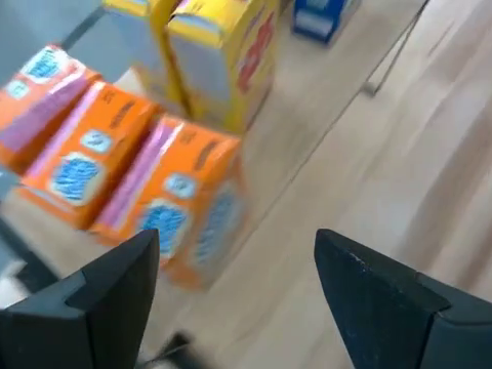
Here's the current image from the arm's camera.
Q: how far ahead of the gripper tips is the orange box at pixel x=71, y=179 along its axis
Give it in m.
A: 0.044
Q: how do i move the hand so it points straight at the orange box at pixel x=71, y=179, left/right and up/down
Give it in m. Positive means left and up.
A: (0.073, 0.008)
